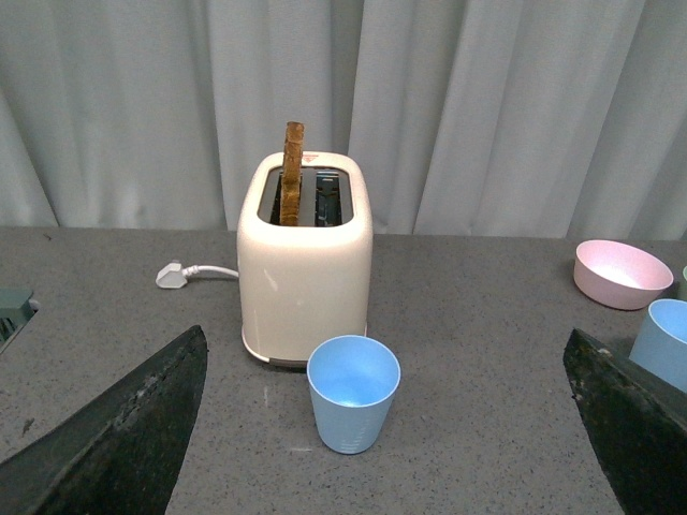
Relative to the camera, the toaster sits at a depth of 381 millimeters.
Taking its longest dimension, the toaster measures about 250 millimeters.
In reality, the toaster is 123 millimeters wide.
